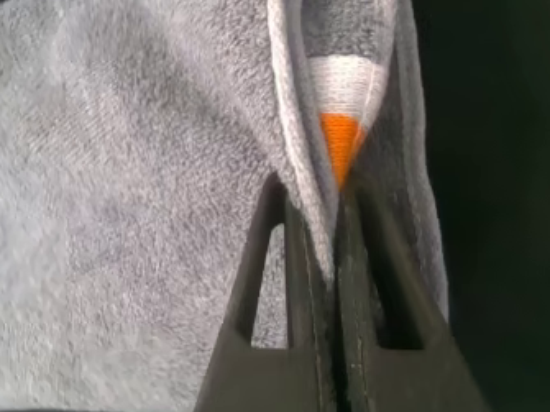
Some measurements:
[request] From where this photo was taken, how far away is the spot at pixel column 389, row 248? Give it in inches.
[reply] approx. 3.9 inches
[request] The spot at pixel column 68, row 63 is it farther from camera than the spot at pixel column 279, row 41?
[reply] yes
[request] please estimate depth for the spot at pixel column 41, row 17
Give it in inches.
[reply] approx. 8.5 inches
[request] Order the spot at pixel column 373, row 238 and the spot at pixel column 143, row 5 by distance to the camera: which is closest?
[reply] the spot at pixel column 373, row 238
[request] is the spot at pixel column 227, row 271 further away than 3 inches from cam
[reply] yes
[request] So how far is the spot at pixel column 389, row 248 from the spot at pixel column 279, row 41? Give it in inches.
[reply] approx. 2.0 inches
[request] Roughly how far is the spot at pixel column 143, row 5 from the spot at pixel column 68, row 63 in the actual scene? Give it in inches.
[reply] approx. 1.7 inches
